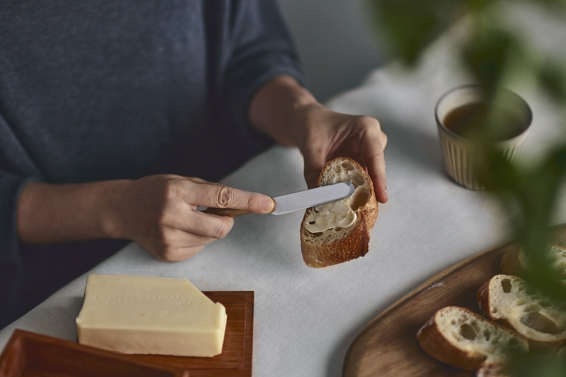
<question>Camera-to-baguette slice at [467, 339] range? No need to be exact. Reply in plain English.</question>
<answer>The camera sees the baguette slice at [467, 339] at a depth of 48 centimetres.</answer>
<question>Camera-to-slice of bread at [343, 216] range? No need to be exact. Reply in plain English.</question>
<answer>The camera sees the slice of bread at [343, 216] at a depth of 54 centimetres.</answer>
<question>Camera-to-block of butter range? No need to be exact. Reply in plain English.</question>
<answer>The camera sees the block of butter at a depth of 49 centimetres.</answer>
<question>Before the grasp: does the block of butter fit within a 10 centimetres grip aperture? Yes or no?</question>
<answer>Yes.</answer>
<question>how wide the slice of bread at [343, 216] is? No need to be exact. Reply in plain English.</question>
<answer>The physical width of the slice of bread at [343, 216] comes out to 6 centimetres.</answer>
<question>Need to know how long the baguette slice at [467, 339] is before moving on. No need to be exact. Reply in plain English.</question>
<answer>The actual length of the baguette slice at [467, 339] is close to 9 centimetres.</answer>
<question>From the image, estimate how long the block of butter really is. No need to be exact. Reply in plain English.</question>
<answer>The longest visible dimension of the block of butter is 11 centimetres.</answer>
